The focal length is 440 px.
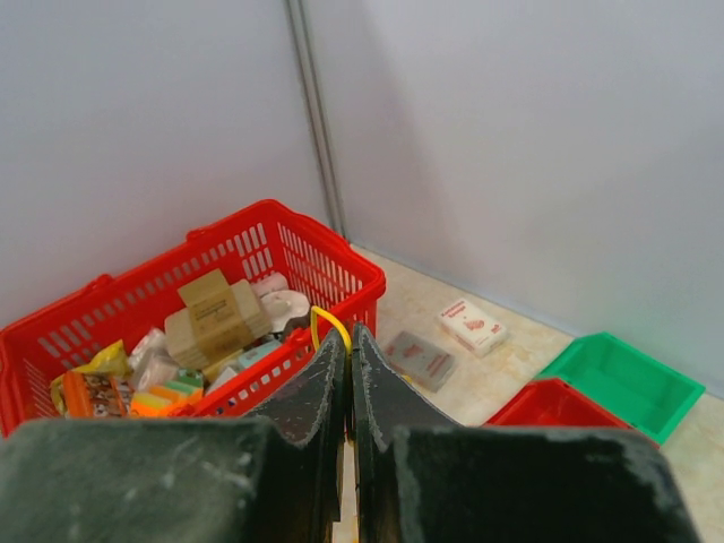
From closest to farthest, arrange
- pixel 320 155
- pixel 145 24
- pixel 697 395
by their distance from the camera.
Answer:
pixel 697 395 → pixel 145 24 → pixel 320 155

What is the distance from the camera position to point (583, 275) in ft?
2.308

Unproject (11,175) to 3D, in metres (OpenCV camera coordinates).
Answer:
(-0.447, -0.127, 0.559)

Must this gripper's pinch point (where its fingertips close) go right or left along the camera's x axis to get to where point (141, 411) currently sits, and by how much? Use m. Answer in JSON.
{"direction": "left", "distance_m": 0.299}

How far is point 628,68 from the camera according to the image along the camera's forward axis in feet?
1.674

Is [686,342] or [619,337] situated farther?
[619,337]

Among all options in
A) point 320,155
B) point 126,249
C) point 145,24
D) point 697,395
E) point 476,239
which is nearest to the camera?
point 697,395

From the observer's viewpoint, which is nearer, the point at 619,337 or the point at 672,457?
the point at 672,457

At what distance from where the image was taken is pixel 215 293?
28.71 inches

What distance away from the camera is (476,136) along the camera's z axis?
2.271 feet

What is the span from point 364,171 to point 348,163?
1.68 inches

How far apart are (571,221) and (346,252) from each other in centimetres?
34.4

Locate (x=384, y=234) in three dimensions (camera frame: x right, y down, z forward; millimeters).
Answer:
(49, -89, 981)

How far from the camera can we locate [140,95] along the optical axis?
0.640 metres

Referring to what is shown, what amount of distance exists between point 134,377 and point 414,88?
63.7 centimetres

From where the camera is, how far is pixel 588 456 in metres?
0.032

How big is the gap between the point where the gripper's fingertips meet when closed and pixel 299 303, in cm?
61.4

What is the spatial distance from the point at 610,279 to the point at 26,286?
0.854 m

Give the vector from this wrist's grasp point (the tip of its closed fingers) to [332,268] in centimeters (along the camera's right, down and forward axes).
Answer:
(-4.2, -3.0, 53.5)

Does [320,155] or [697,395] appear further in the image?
[320,155]

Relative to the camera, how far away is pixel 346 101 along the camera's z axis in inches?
32.69

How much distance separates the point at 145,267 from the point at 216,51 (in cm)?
36.0

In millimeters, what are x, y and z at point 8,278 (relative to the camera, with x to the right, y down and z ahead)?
(-480, 5, 594)

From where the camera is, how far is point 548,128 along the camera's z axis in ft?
2.005

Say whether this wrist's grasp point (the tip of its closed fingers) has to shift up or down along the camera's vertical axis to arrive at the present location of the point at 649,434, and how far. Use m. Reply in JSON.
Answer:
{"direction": "down", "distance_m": 0.180}

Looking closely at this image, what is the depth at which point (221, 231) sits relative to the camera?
0.731m

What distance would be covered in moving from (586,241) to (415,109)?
1.132 ft
